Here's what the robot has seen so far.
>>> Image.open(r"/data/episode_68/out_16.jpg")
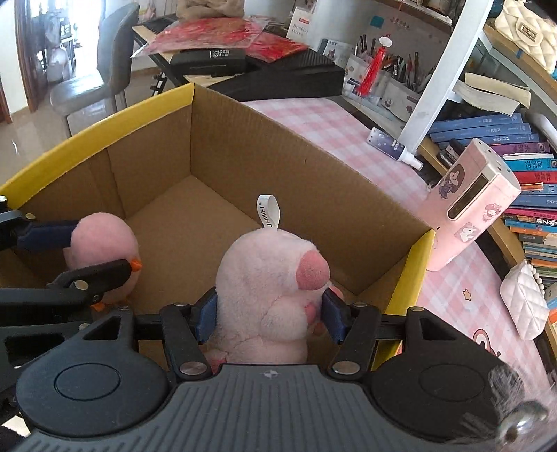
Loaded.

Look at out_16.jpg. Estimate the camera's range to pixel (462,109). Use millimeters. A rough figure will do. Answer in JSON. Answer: {"answer_mm": 372}
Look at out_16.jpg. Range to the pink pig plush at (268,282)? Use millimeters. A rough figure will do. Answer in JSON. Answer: {"answer_mm": 115}
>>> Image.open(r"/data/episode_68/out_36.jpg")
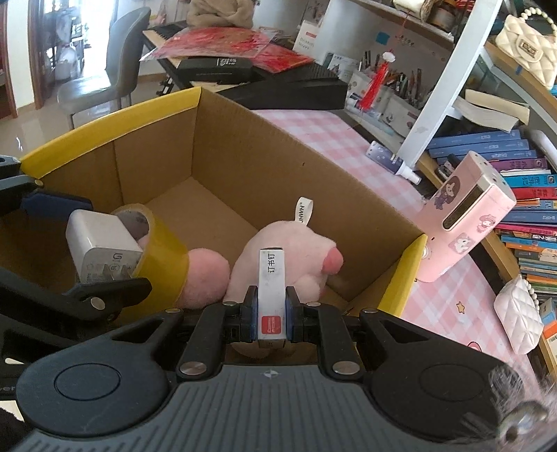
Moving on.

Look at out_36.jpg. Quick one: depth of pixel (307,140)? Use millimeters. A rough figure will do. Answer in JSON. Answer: {"answer_mm": 432}
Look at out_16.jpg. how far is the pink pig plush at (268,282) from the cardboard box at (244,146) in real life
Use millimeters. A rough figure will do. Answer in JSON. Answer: {"answer_mm": 143}
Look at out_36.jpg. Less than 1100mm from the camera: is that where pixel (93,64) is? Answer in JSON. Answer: {"answer": false}
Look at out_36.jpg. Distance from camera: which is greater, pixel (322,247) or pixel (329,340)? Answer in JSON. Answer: {"answer": "pixel (322,247)"}
